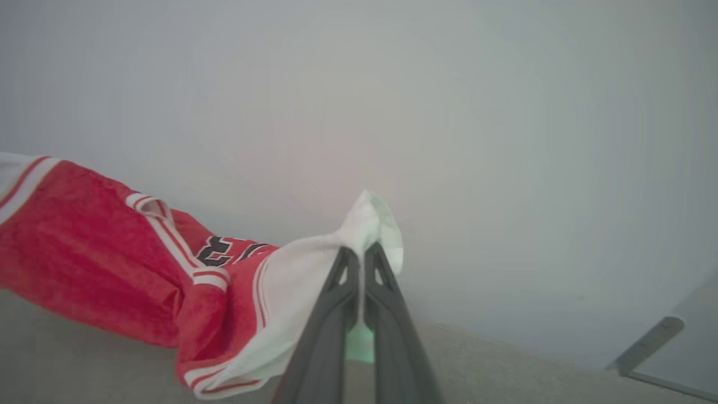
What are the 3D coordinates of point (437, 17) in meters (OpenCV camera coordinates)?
(0.066, -0.156, 0.232)

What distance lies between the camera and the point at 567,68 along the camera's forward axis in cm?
22.4

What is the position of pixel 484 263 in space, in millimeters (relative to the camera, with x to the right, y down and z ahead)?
(157, 77, 349)

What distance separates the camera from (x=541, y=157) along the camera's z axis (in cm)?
26.5

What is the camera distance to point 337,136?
1.037ft

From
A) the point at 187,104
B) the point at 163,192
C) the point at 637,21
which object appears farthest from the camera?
the point at 163,192

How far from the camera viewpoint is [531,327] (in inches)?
15.08

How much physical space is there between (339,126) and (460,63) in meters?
0.134

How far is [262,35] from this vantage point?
0.280 metres

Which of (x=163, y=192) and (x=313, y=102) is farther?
(x=163, y=192)

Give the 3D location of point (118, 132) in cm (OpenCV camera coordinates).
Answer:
(-37.2, -10.7, 41.9)

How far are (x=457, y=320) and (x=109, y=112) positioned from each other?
23.78 inches

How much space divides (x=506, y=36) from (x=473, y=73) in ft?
0.119

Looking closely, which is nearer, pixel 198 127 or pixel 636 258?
pixel 636 258

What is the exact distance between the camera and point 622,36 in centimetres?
20.3

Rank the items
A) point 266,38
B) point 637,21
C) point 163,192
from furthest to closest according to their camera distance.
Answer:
point 163,192
point 266,38
point 637,21

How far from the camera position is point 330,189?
14.13 inches

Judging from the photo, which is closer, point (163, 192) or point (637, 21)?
point (637, 21)

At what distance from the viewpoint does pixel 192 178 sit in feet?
1.387

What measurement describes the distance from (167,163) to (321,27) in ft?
1.052

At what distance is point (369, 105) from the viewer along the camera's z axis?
0.941 ft

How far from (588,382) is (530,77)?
0.283 m

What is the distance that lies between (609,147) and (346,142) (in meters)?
0.249
